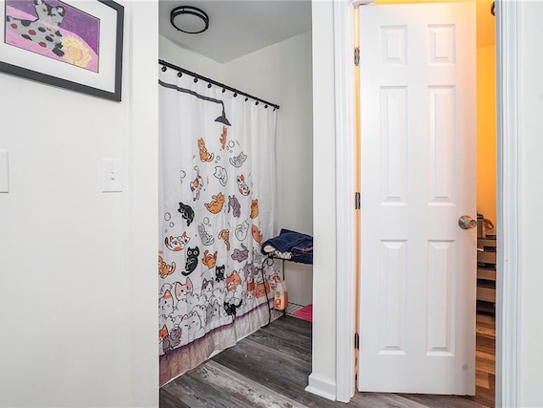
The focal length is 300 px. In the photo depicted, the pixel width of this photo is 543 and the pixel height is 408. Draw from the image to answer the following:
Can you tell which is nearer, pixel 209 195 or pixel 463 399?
pixel 463 399

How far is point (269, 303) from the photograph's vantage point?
98.7 inches

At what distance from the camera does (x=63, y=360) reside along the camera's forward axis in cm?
105

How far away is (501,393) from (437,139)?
1070 millimetres

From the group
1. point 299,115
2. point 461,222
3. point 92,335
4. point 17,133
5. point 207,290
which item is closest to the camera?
point 17,133

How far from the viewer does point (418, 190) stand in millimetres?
1503

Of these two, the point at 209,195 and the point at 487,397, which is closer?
the point at 487,397

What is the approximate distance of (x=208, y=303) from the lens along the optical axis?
2024mm

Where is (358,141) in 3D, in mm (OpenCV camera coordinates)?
(453, -324, 1583)

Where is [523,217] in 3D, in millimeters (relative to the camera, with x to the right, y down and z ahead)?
(864, 45, 1037)

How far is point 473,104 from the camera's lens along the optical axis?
1473 millimetres

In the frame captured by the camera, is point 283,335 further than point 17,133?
Yes

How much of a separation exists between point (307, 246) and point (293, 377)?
0.90 meters

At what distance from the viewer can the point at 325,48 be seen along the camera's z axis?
1.54 meters

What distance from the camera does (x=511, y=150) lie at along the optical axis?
1.05 metres

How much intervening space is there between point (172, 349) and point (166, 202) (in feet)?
2.80

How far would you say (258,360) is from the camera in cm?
190

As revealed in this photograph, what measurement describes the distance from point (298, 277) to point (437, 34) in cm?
201

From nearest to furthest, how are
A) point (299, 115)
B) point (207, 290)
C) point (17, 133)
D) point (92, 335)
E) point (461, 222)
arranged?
point (17, 133)
point (92, 335)
point (461, 222)
point (207, 290)
point (299, 115)

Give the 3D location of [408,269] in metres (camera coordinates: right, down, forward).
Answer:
(0.69, 0.33, 1.52)

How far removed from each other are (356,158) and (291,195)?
1.20m

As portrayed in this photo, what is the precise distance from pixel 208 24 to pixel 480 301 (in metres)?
3.14

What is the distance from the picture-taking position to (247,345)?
210cm
